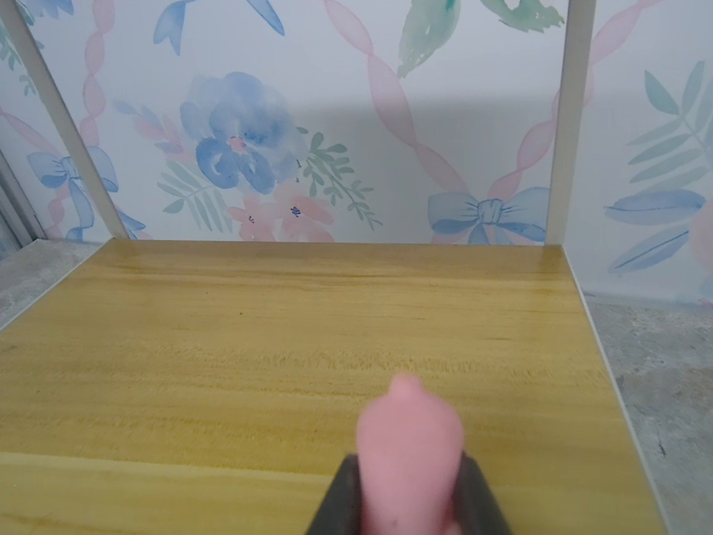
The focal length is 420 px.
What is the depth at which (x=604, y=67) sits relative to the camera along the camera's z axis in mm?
342

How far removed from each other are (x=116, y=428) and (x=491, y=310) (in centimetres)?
16.3

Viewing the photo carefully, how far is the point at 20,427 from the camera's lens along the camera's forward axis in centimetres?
18.6

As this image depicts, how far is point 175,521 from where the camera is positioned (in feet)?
0.481

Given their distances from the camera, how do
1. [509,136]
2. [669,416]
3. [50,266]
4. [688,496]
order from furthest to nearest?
[50,266] > [509,136] > [669,416] > [688,496]

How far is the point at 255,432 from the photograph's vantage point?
0.168m

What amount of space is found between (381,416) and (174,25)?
49.3 centimetres

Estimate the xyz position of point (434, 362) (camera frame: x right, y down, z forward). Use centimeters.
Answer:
(3.4, 3.8, 18.1)

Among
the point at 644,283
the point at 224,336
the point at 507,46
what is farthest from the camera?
the point at 644,283

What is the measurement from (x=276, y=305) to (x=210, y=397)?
0.179 feet

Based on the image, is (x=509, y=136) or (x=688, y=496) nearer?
(x=688, y=496)

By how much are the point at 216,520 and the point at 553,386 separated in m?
0.128

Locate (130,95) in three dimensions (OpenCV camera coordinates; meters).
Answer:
(-0.265, -0.195, 0.527)

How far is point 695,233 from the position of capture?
0.386 m

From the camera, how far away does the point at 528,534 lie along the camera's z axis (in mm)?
125

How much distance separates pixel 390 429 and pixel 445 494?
19mm

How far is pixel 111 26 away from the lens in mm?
486

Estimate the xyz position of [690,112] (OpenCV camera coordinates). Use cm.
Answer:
(30.3, -13.2, 33.5)

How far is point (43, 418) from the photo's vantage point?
0.617 feet

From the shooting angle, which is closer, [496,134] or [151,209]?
[496,134]

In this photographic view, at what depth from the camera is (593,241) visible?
0.427 m

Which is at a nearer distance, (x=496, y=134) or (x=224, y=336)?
(x=224, y=336)

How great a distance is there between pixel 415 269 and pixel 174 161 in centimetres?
43.7
